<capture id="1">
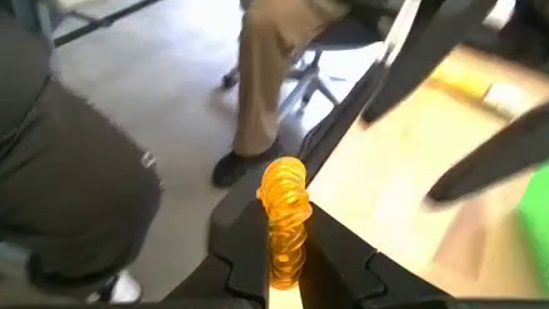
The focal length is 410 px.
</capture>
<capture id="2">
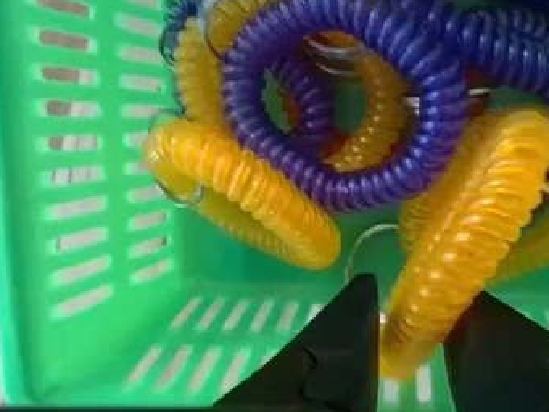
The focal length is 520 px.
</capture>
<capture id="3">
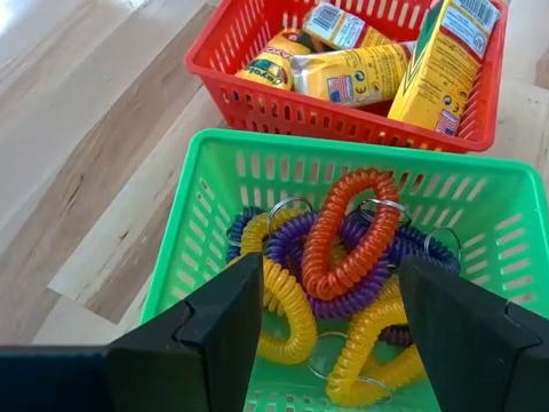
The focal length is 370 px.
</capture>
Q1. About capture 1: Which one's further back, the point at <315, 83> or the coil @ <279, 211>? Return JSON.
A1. {"answer": "point at <315, 83>"}

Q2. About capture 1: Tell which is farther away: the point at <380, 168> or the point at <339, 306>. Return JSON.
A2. {"answer": "point at <380, 168>"}

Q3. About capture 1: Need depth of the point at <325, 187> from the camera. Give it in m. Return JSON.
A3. {"answer_m": 0.33}

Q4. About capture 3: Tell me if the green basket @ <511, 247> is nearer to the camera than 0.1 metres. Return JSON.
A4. {"answer": false}

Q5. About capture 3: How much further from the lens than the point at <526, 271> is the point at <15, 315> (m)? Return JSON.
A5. {"answer_m": 0.04}

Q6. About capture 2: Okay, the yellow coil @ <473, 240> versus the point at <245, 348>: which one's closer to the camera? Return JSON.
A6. {"answer": "yellow coil @ <473, 240>"}

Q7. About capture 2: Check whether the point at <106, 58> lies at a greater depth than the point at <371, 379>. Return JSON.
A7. {"answer": true}

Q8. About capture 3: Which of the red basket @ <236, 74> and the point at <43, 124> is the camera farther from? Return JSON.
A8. {"answer": "point at <43, 124>"}

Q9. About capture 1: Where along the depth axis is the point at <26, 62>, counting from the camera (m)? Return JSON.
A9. {"answer_m": 0.55}

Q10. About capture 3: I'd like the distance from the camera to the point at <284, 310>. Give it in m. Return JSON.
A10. {"answer_m": 0.16}

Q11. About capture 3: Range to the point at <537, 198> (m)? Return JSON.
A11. {"answer_m": 0.15}

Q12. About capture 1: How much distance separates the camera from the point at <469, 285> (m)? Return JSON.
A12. {"answer_m": 0.28}

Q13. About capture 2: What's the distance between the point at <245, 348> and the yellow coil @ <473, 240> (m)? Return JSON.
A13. {"answer_m": 0.06}

